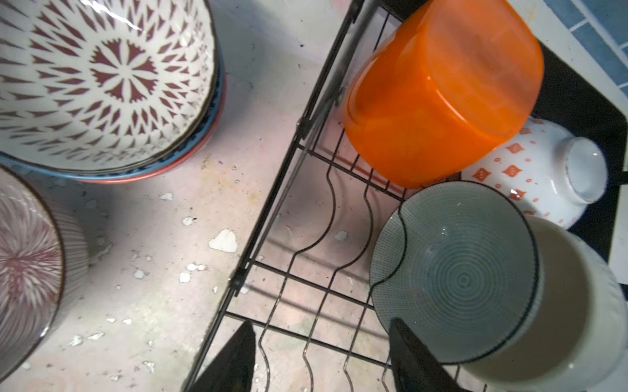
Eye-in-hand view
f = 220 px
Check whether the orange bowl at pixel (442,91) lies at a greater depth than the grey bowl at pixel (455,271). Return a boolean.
False

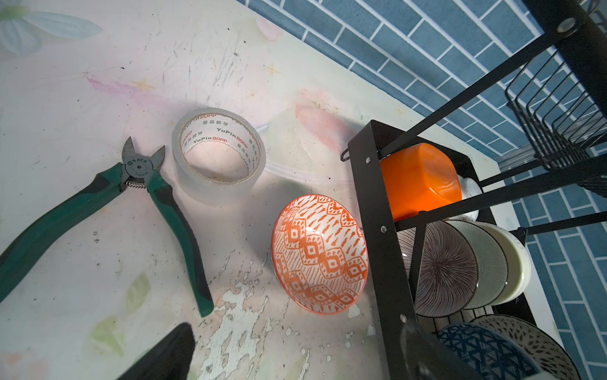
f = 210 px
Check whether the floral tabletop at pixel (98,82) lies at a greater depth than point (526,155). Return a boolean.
False

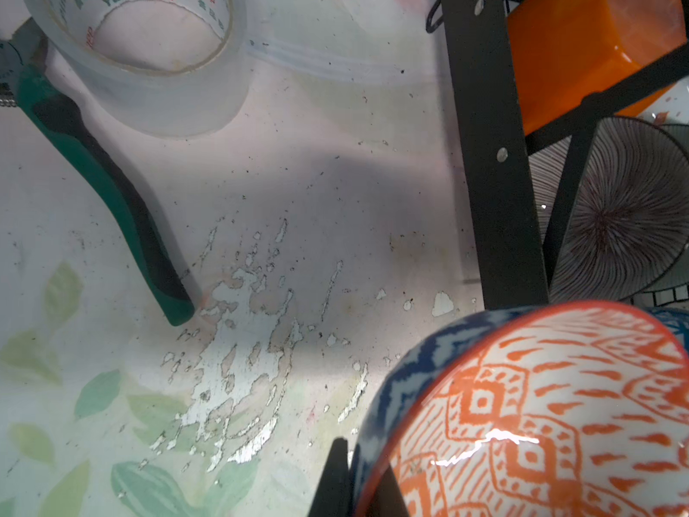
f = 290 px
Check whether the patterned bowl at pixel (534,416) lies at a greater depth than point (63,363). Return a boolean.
False

